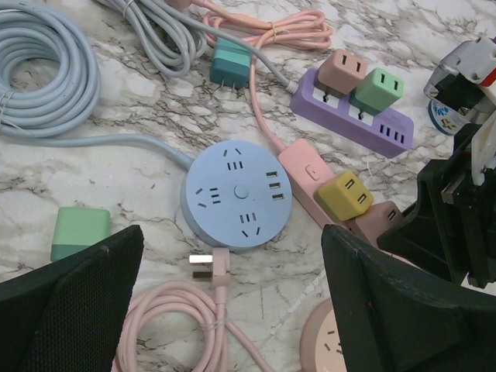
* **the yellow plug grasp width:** 4.7 centimeters.
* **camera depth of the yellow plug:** 31.3 centimeters.
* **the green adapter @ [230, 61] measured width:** 4.2 centimeters.
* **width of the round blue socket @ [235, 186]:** 11.0 centimeters.
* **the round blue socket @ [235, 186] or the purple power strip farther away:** The purple power strip.
